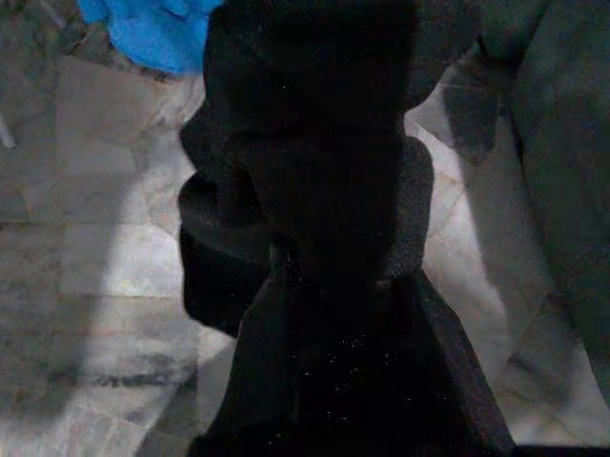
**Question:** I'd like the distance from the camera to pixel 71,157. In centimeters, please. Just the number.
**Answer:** 85.9

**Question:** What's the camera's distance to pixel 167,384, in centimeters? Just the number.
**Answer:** 65.6

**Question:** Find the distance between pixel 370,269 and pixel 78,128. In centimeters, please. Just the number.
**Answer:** 100.8

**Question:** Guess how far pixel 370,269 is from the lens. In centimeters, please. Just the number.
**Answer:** 6.7

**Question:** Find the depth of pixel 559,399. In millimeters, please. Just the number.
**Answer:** 682

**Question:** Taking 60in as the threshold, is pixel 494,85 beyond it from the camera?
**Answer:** No

